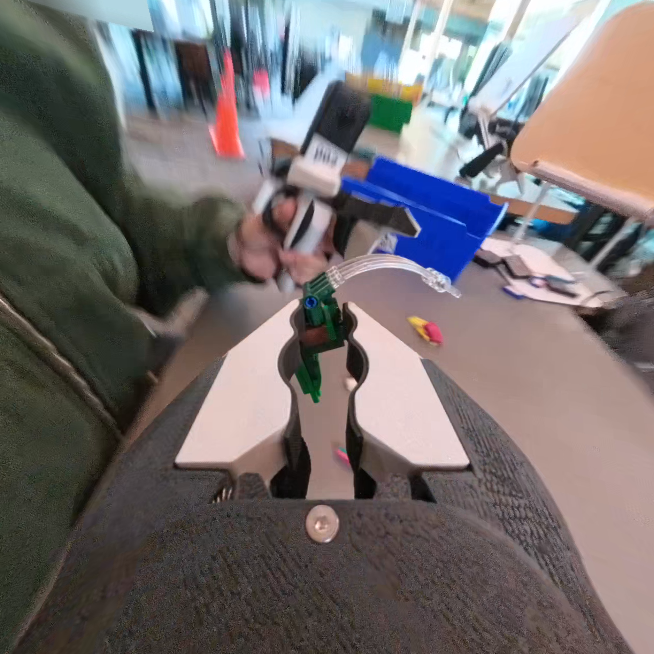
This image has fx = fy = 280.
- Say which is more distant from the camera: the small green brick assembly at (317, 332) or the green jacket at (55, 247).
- It would be the green jacket.
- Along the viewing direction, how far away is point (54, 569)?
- Depth: 16.2 centimeters.
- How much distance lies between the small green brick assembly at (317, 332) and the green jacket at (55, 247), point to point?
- ~17.2 centimeters
